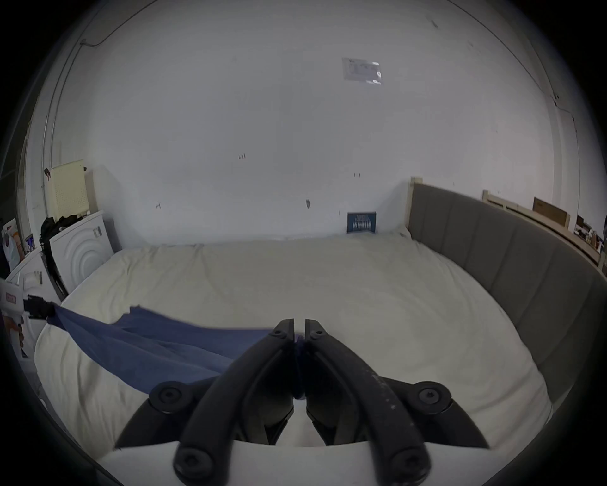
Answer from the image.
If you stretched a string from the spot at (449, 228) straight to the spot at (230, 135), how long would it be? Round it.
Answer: 113 cm
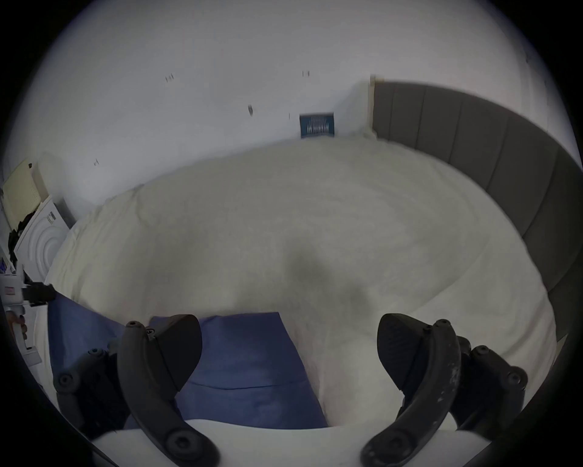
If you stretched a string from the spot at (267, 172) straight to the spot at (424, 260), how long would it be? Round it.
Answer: 40 cm
